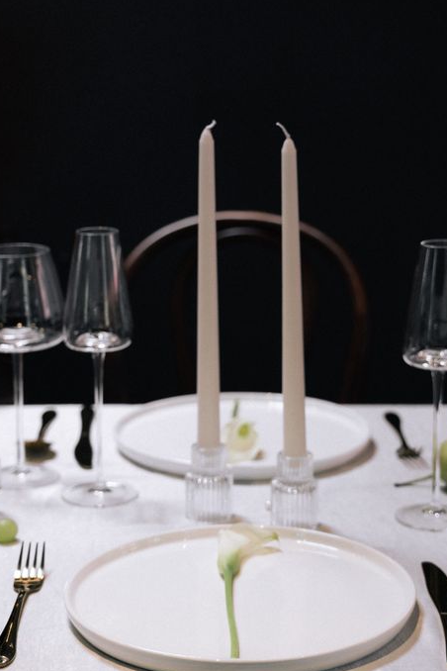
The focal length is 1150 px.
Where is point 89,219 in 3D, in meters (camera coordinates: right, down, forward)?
(-0.37, -0.33, 3.21)

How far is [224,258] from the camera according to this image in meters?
3.22

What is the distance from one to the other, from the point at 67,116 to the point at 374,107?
845 millimetres

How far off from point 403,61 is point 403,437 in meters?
1.82

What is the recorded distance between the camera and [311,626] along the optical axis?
3.26ft

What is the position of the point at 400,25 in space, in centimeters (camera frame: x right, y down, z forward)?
(48, -84, 308)

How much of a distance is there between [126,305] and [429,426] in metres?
0.49

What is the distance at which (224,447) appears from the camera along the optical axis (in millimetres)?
1262

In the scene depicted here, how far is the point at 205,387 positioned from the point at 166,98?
203 cm

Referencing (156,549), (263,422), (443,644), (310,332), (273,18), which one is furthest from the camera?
(273,18)

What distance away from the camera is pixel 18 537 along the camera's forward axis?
48.0 inches

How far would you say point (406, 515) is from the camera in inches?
50.1

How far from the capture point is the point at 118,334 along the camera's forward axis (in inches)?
52.3

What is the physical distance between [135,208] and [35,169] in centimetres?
30

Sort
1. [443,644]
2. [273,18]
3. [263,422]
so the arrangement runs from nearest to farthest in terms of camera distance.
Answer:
1. [443,644]
2. [263,422]
3. [273,18]

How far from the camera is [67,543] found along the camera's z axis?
120 cm

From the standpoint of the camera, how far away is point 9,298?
136 centimetres

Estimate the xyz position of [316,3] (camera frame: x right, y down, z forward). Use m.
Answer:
(0.25, -0.90, 3.06)

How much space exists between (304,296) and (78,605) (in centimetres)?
118

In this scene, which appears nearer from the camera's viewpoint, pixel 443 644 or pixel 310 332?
pixel 443 644

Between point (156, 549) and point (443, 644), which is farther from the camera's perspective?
point (156, 549)

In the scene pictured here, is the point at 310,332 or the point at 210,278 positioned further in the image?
the point at 310,332

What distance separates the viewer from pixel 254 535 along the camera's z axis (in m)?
1.12
